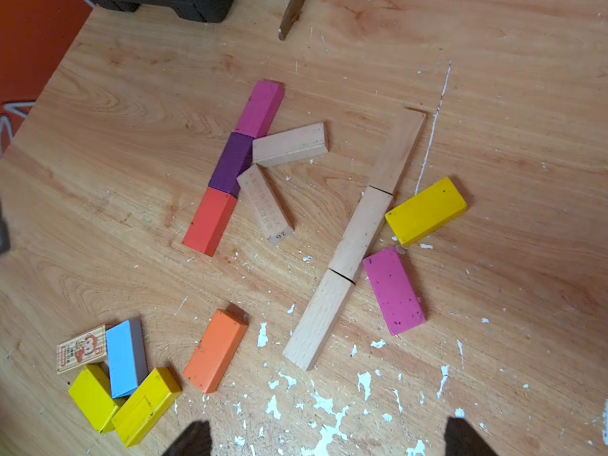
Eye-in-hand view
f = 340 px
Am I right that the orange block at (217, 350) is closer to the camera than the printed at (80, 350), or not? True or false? true
